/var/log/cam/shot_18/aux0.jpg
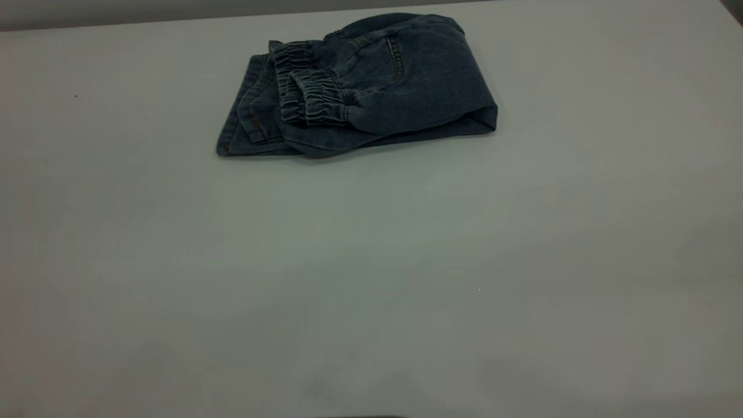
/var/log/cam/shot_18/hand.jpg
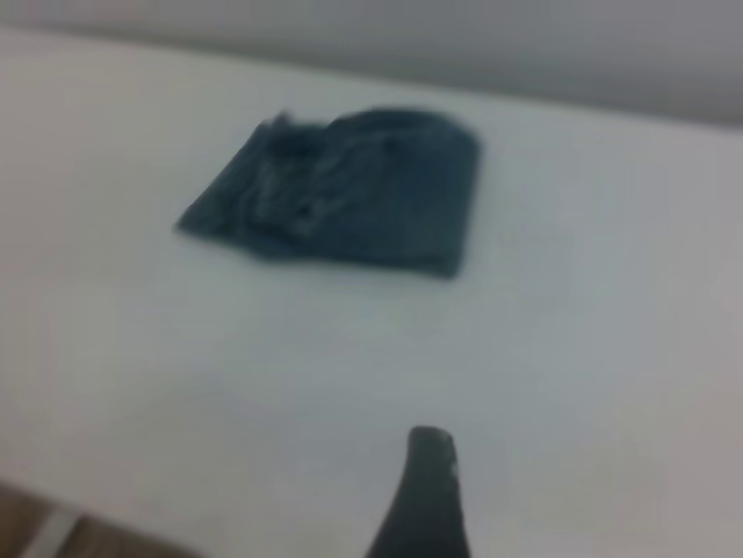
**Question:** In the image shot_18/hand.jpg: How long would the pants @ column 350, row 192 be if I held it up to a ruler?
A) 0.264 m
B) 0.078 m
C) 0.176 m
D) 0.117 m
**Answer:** A

